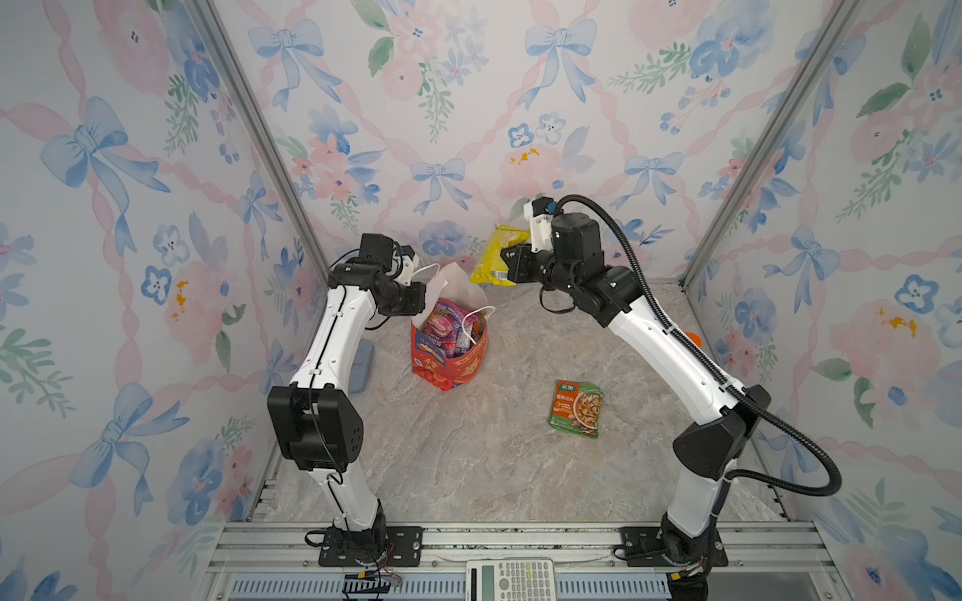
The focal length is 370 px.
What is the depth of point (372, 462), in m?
0.86
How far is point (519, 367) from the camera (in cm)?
102.7
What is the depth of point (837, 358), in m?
0.73
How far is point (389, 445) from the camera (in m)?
0.89
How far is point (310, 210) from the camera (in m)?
1.06
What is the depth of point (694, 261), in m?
1.19
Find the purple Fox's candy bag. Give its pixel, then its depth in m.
(452, 327), 0.852 m
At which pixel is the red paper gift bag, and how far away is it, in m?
(449, 339), 0.844 m
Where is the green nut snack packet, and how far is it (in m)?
(577, 406), 0.942 m
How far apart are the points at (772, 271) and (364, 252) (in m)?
0.94
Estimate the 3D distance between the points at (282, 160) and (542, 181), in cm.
67.1
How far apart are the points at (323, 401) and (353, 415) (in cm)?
5.5
